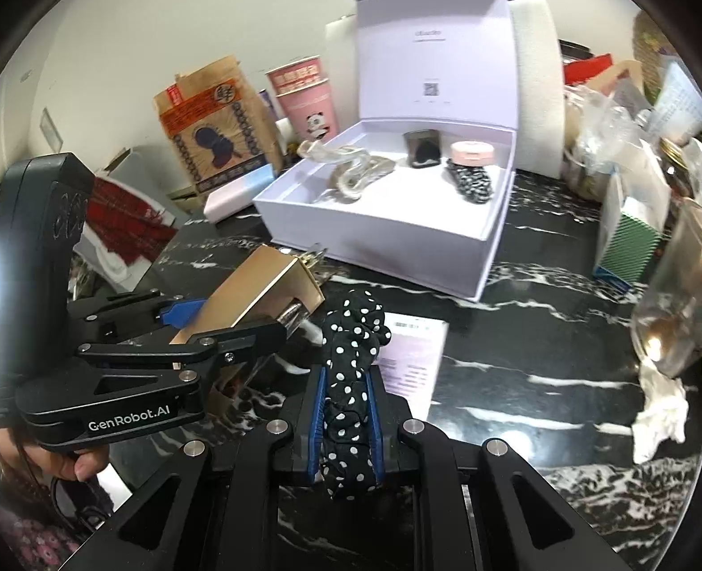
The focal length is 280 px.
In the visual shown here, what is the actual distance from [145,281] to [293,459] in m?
0.421

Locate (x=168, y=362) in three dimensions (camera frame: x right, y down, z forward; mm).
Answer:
(-74, 30, 90)

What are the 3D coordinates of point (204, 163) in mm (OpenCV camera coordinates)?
(-242, -208, 381)

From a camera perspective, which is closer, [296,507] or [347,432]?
[347,432]

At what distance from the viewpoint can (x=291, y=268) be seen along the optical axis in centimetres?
14.6

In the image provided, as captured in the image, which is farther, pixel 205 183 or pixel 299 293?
pixel 205 183

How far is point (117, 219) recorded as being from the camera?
0.666 metres

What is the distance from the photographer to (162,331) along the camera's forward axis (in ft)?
0.844

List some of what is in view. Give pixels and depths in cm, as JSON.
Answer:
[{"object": "dotted scrunchie", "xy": [351, 352], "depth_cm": 11.0}]

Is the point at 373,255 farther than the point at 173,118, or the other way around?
the point at 173,118

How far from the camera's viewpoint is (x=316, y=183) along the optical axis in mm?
325

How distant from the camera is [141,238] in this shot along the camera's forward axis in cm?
74.0

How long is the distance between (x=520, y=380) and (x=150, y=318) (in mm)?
235

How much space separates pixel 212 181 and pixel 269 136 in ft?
0.406

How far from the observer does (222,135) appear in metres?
0.356

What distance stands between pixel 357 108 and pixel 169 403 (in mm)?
433

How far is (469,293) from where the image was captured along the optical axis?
7.41 inches

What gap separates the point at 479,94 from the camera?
0.814 feet
